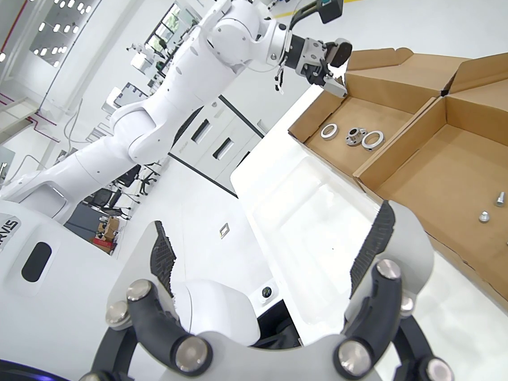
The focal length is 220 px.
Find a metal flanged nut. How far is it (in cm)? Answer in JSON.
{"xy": [369, 147], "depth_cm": 49.0}
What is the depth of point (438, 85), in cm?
38.6
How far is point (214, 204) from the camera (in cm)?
253.9
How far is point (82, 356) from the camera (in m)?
0.304
